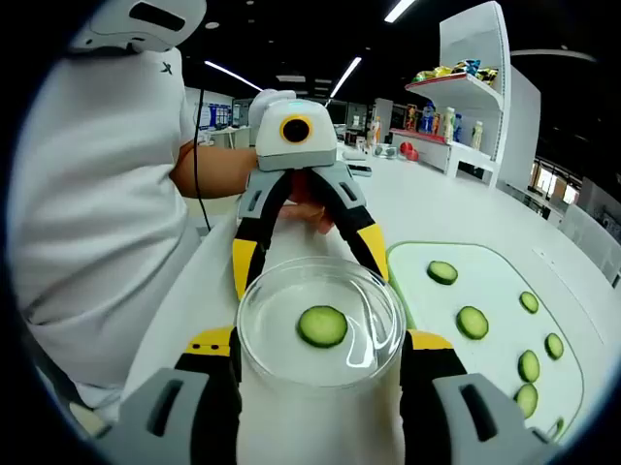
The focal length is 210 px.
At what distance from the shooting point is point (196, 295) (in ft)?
0.454

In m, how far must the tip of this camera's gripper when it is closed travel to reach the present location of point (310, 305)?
0.025

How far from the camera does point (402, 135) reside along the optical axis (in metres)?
1.118

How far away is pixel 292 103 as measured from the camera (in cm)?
15.5

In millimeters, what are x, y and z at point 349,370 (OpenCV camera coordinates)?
(16, 80, 99)

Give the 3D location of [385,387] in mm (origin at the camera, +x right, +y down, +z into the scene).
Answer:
(37, 90, 90)

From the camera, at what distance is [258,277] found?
5.38 inches

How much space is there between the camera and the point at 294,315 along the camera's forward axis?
136 mm

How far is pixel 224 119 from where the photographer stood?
16.686 ft

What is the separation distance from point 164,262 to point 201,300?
6.7 centimetres

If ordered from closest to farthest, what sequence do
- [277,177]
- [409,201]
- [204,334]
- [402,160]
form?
[204,334]
[277,177]
[409,201]
[402,160]

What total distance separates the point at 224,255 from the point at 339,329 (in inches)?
5.32

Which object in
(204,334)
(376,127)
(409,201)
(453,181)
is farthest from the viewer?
(376,127)

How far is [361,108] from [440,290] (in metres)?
6.728

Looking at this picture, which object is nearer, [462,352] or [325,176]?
[462,352]

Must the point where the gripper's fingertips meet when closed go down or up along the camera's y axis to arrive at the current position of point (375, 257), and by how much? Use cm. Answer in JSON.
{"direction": "up", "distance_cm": 3.7}

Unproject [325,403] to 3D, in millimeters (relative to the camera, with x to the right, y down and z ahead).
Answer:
(2, 92, 82)

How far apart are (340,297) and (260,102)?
190mm

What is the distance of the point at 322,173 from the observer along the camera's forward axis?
7.44 inches

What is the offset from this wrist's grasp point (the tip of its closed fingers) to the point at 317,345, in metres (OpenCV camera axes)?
(-0.014, 0.013, -0.016)

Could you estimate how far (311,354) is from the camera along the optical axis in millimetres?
109

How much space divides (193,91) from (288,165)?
616.0 cm

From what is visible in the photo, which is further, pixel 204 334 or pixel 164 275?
pixel 164 275

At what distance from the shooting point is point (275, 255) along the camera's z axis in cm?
19.7

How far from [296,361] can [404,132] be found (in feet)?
4.234

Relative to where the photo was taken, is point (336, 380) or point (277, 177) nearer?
point (336, 380)

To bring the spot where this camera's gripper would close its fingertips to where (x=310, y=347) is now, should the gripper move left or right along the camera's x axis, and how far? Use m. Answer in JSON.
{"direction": "left", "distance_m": 0.018}
